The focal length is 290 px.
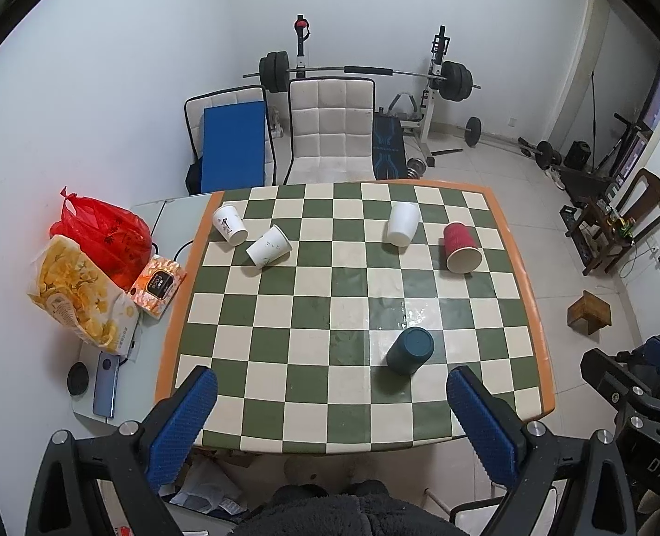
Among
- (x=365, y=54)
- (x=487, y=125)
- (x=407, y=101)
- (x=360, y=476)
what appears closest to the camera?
(x=360, y=476)

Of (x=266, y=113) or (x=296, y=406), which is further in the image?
(x=266, y=113)

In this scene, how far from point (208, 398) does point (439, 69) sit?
2.352 m

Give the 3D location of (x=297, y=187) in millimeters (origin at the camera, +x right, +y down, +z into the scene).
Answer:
(-97, -238, 815)

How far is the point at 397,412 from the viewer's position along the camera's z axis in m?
0.476

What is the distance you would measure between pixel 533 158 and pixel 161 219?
3.305 meters

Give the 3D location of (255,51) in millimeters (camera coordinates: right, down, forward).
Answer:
(-572, -1703, 1694)

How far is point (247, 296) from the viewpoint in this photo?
2.023ft

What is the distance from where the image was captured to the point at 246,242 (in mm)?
703

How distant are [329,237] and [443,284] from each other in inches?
11.74

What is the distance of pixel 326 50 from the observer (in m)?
1.748

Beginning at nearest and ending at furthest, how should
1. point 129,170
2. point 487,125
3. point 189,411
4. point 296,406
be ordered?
point 189,411
point 296,406
point 129,170
point 487,125

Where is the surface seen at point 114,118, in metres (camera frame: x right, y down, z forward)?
(-0.693, -0.500, 0.631)

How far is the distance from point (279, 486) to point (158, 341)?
0.833 metres

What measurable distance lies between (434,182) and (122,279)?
93.4 cm

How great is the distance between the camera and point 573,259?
159.3 centimetres

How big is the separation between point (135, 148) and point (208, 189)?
42.7 cm

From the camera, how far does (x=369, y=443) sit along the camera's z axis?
44.4cm

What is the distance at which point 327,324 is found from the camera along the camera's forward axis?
0.579m

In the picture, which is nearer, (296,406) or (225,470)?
(296,406)

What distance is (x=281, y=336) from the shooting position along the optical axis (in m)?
0.565

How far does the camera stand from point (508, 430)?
6.5 centimetres

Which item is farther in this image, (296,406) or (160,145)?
(160,145)
